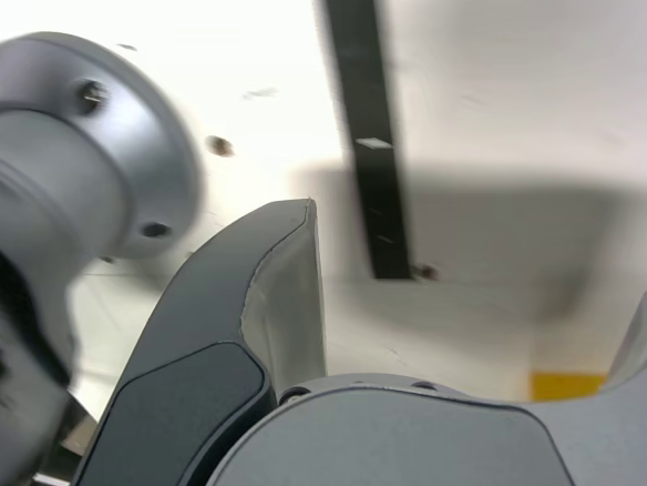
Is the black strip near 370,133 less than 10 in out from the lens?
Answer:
yes
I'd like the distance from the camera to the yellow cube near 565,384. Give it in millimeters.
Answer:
212 mm
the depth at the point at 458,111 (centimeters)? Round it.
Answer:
15 cm
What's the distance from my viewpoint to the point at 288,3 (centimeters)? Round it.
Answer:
14 cm
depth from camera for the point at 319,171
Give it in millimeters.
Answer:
173 mm
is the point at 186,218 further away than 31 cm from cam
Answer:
no
